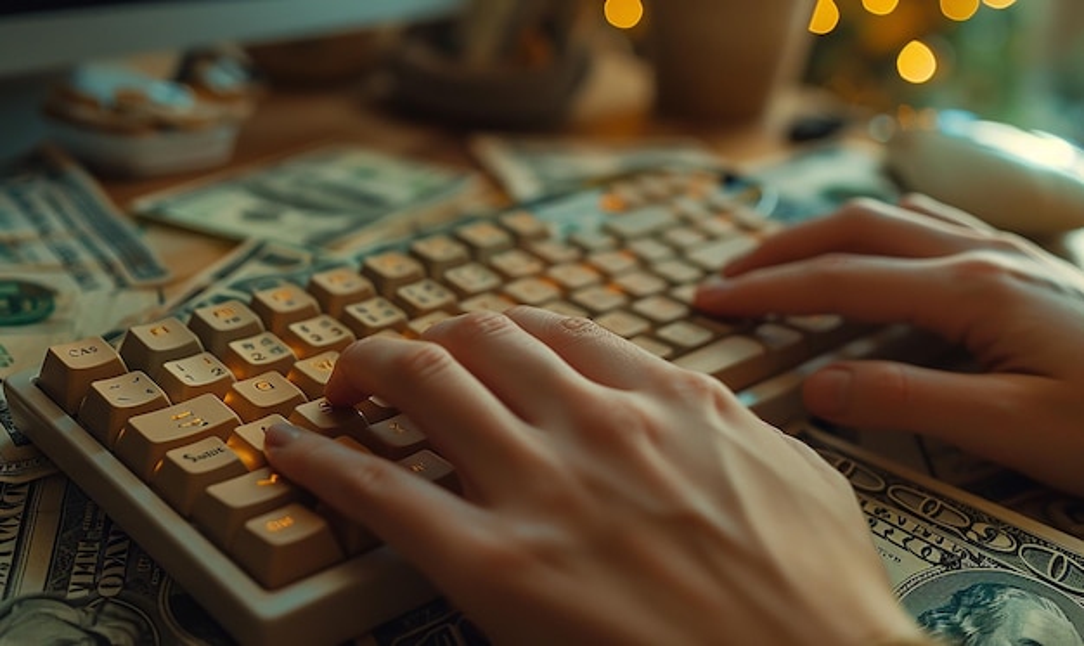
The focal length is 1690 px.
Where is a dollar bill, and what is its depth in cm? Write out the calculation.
Position in the image: (316, 198)
Opposite edges: (135, 212), (482, 187)
Size in pixels = sqrt((482 - 135)^2 + (212 - 187)^2) = 348 px
Real size ≈ 12.5 cm
Depth = focal length * real size / size in pixels = 1690 * 12.5 / 348 = 60.7 cm
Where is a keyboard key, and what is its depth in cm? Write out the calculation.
Position in the image: (172, 432)
Opposite edges: (116, 454), (227, 407)
Size in pixels = sqrt((227 - 116)^2 + (454 - 407)^2) = 121 px
Real size ≈ 2.9 cm
Depth = focal length * real size / size in pixels = 1690 * 2.9 / 121 = 40.5 cm
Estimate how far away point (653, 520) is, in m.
0.383
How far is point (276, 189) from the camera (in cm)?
61.2
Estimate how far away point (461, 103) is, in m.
0.701
